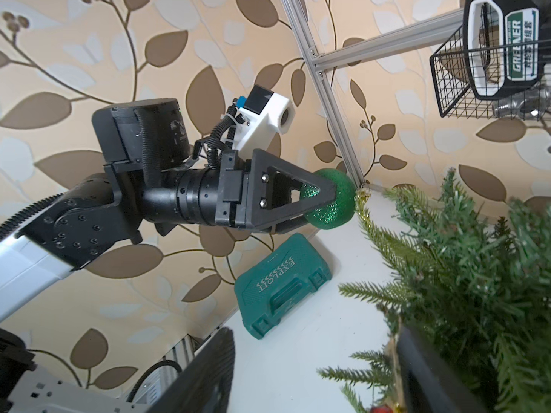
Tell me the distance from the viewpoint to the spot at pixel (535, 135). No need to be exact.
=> Its depth is about 37 centimetres.
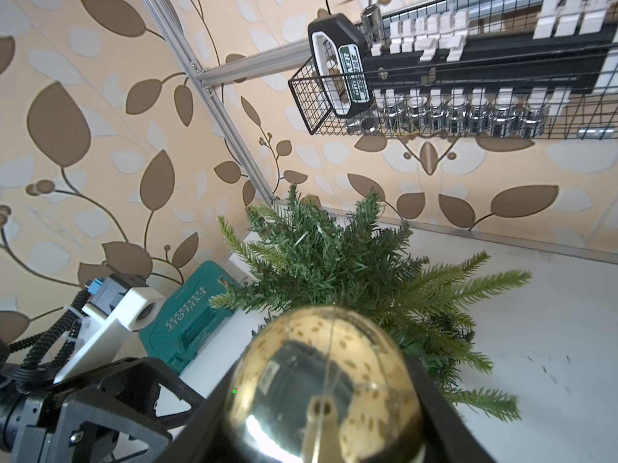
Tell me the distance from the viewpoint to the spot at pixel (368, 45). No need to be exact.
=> Its depth is about 31 centimetres.
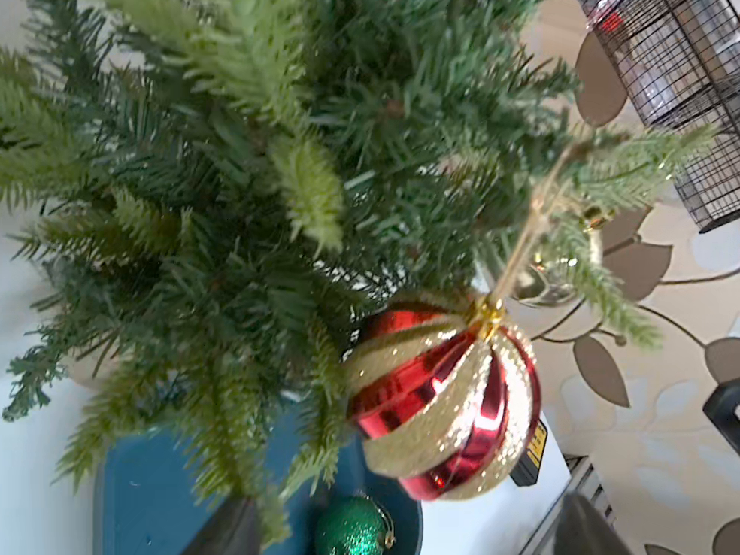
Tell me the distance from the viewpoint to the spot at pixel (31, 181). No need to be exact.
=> Its depth is about 19 centimetres.
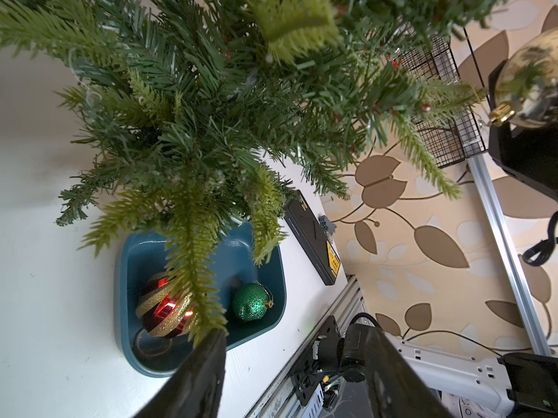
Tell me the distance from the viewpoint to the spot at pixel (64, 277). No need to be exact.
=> Its depth is about 26 centimetres.
